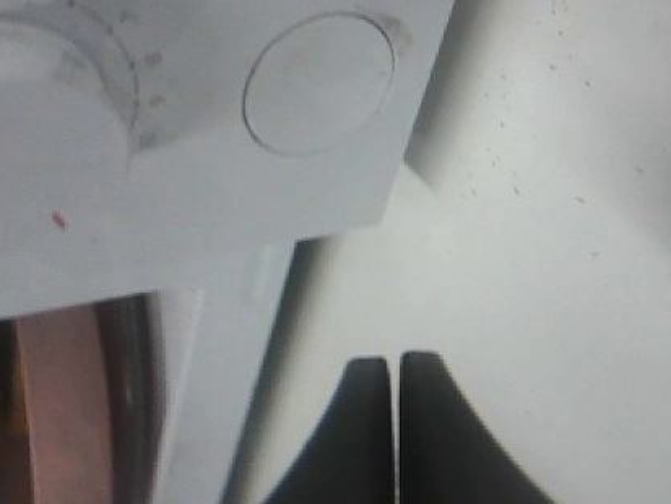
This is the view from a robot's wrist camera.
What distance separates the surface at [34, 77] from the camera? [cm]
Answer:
12.3 cm
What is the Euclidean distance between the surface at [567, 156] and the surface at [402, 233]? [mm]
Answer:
64 mm
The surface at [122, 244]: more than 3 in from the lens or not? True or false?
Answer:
true
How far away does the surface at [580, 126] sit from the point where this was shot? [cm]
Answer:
16.6 cm
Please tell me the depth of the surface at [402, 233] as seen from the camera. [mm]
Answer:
224 mm
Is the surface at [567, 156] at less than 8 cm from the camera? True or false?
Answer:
false
